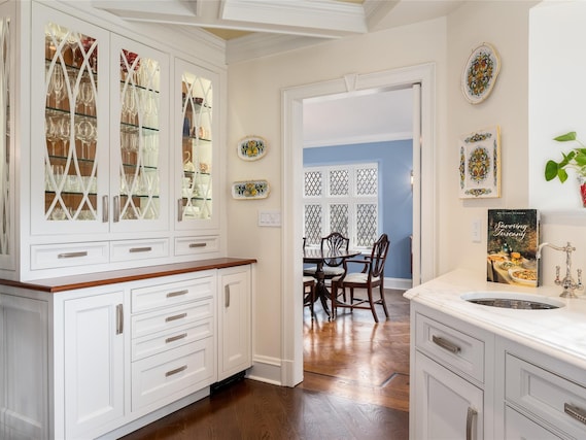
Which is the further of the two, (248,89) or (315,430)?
(248,89)

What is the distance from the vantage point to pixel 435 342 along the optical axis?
149 cm

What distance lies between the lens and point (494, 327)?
112 cm

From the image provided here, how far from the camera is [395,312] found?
5.06m

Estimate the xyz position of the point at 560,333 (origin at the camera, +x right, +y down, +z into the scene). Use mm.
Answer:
(693, 293, 1026)

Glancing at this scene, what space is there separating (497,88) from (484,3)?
47cm

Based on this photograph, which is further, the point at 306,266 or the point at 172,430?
the point at 306,266

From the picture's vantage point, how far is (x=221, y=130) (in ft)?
10.6

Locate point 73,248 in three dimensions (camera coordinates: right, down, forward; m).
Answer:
(-1.23, 0.16, 2.29)

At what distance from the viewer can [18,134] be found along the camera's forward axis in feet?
6.85

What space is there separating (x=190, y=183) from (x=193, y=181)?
3 cm

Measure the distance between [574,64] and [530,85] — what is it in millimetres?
191

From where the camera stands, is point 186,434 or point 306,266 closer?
point 186,434

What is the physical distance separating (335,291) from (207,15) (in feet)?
10.6

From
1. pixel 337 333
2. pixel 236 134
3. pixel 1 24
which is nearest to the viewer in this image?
pixel 1 24

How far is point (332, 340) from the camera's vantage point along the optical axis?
13.0ft

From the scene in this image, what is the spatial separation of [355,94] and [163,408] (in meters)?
2.37

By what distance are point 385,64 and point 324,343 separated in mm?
2550

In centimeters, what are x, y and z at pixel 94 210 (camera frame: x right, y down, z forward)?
(-116, -5, 240)

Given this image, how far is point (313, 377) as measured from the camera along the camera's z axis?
307 centimetres

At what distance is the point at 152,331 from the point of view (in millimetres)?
2377

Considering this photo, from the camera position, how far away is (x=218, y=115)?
126 inches

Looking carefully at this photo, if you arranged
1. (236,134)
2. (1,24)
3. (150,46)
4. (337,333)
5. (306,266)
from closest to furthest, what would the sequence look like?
(1,24)
(150,46)
(236,134)
(337,333)
(306,266)
